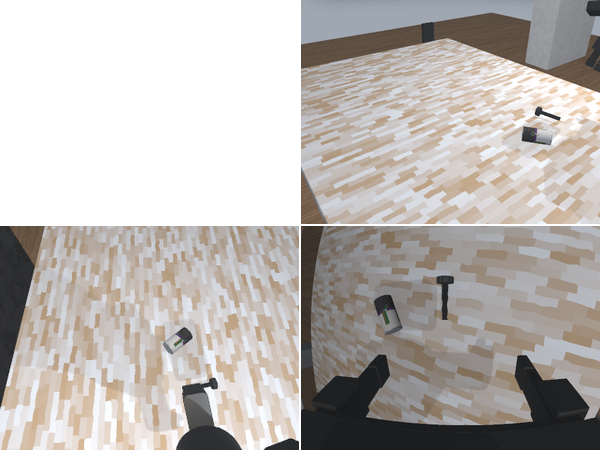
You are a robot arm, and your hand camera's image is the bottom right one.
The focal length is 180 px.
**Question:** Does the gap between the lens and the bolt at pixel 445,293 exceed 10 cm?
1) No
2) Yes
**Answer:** 2

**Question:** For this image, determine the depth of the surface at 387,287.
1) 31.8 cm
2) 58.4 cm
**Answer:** 1

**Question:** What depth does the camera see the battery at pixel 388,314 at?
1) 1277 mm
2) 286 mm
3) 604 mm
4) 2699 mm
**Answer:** 2

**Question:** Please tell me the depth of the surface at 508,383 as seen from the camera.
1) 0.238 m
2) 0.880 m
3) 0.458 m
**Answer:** 1

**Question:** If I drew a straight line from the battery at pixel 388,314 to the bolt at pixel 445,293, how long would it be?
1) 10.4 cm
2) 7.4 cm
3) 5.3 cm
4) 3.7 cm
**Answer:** 1

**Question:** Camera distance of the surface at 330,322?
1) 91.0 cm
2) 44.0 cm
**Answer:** 2

